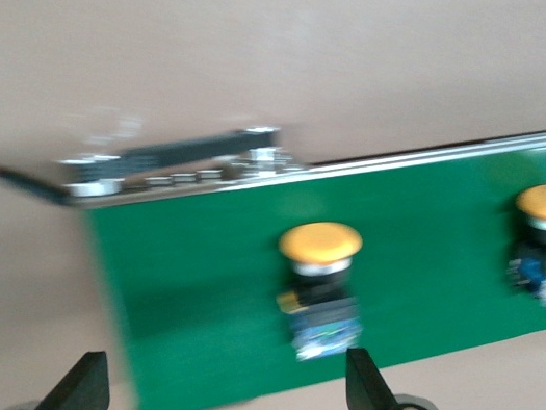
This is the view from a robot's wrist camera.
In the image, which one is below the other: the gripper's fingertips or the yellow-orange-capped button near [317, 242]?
the gripper's fingertips
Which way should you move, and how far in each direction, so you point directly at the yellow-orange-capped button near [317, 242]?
4.7 centimetres right and 3.4 centimetres up
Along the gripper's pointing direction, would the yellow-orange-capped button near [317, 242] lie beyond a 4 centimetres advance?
yes
